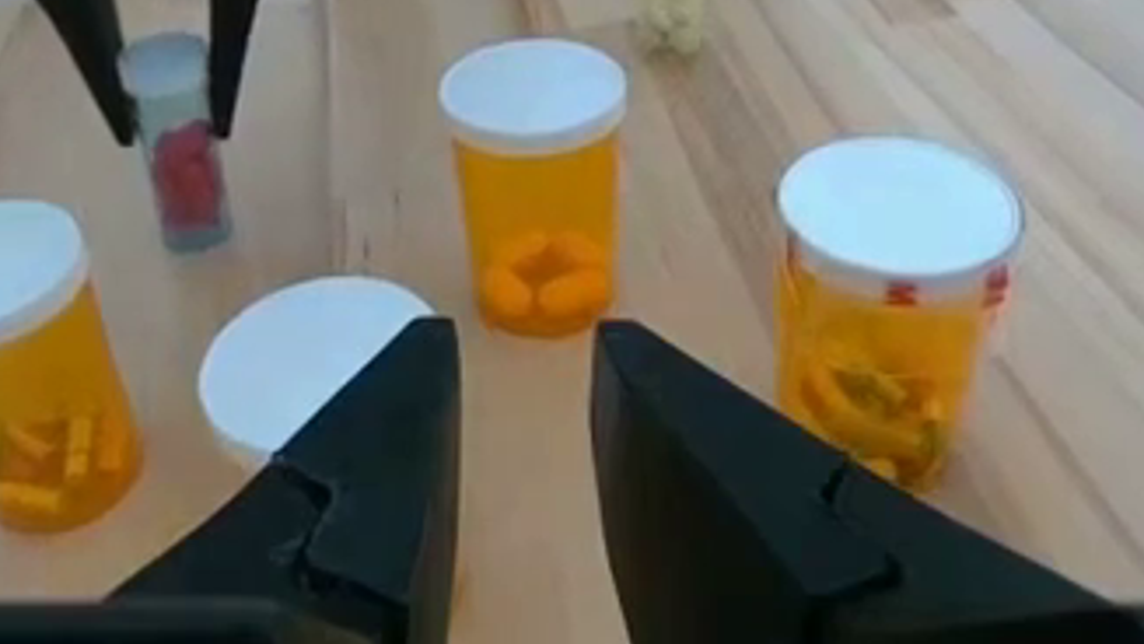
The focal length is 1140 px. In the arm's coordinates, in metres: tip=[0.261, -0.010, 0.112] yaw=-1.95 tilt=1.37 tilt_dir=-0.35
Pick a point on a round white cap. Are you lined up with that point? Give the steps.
Round white cap: at (292, 348)
Where the gripper would land, going straight down: below the picture
Gap right in the picture ≈ -0.042 m
Gap up in the picture ≈ 0.072 m
Picture right, in the arm's axes = (cos(yaw), sin(yaw)) = (cos(-1.95), sin(-1.95)) = (-0.370, -0.929)
Picture up, in the arm's axes = (-sin(yaw), cos(yaw)) = (0.929, -0.370)
Move = gap right * picture right + gap up * picture up = -0.042 * (-0.370, -0.929) + 0.072 * (0.929, -0.370) = (0.082, 0.012) m
New position = tip + move = (0.261, -0.010) + (0.082, 0.012) = (0.343, 0.002) m
Distance to move = sqrt(0.082^2 + 0.012^2) = 0.083 m
Lined up (within 0.02 m)? 0.083 >= 0.02, so no
